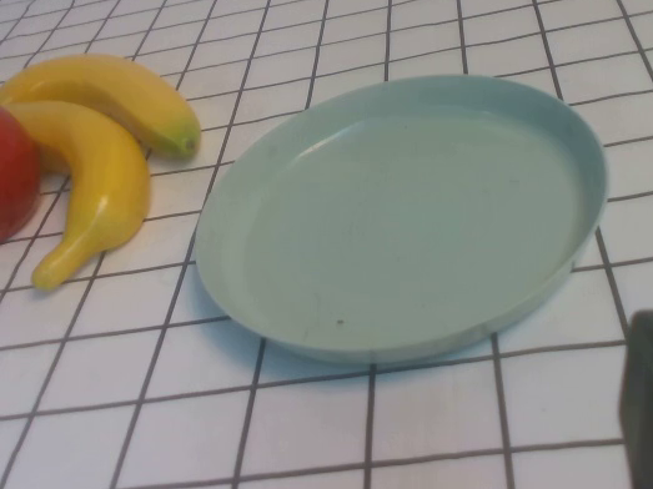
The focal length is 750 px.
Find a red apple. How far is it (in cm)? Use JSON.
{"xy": [20, 162], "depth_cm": 40.0}
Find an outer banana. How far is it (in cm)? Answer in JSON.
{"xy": [76, 137], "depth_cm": 39.9}
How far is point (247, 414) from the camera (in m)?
0.281
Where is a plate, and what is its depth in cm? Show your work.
Location: (408, 215)
Opposite edges: (198, 261), (605, 180)
Size in pixels = sqrt((605 - 198)^2 + (261 - 180)^2) = 415 px
True size: about 17.9 cm
Depth = focal length * true size / size in pixels = 750 * 17.9 / 415 = 32.3 cm
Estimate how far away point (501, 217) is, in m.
0.328
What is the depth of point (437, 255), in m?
0.319
